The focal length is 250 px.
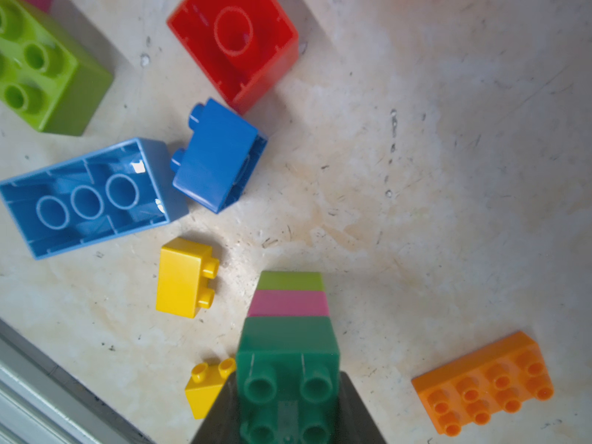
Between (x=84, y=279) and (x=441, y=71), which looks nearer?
(x=441, y=71)

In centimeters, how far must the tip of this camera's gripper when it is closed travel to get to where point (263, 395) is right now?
2.6

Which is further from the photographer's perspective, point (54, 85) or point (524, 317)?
point (524, 317)

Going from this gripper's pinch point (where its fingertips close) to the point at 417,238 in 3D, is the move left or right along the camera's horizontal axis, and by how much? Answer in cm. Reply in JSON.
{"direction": "right", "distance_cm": 6.1}

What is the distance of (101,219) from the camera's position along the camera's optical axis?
0.377 feet

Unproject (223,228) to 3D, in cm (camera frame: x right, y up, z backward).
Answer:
(-3.6, -0.3, -12.3)

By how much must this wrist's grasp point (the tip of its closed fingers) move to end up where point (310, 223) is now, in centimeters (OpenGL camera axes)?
(0.9, 5.5, -2.9)

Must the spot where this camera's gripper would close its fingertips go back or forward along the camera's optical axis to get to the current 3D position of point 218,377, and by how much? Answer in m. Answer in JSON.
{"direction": "forward", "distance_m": 0.038}

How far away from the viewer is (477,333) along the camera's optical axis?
0.13 meters

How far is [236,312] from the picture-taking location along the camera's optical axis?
13.3 centimetres

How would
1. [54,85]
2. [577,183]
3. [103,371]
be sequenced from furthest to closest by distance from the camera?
1. [103,371]
2. [577,183]
3. [54,85]

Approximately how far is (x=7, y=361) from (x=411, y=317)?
24.2 centimetres

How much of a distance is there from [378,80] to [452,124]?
3.7 centimetres

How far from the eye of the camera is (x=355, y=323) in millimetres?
133

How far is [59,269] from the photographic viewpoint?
12.9 centimetres

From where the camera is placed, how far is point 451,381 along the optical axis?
0.13 meters

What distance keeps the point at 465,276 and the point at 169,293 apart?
146 millimetres

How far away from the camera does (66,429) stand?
0.502 ft

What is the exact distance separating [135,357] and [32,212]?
0.09 m

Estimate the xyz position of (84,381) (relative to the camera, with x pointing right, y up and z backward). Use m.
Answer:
(-0.130, -0.091, -0.145)

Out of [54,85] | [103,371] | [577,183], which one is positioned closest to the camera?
[54,85]

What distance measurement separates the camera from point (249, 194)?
11.9 cm

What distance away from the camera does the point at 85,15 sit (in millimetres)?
105

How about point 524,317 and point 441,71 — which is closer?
point 441,71

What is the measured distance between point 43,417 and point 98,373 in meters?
0.06

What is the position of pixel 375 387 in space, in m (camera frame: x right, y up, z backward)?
(0.046, -0.090, -0.141)

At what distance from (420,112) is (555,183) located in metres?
0.07
